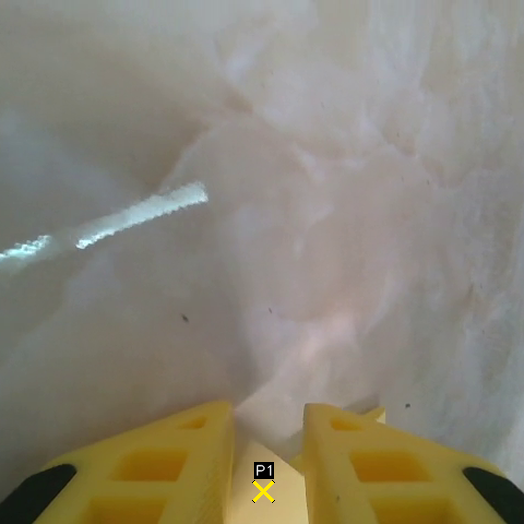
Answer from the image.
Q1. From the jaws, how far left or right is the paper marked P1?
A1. left by 0.001 m

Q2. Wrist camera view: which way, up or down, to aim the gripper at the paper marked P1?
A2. down

